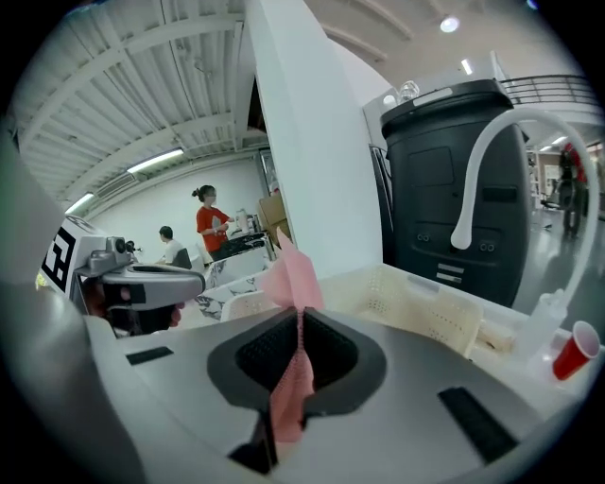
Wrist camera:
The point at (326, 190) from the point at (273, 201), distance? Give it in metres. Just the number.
1.083
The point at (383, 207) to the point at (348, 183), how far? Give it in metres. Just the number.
0.583
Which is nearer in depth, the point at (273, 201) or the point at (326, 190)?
point at (326, 190)
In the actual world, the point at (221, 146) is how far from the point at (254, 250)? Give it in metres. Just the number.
3.202
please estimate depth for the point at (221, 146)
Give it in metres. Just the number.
2.671
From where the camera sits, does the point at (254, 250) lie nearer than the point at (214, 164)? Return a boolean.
True
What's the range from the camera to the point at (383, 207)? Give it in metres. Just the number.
0.813
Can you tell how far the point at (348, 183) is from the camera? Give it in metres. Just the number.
0.369
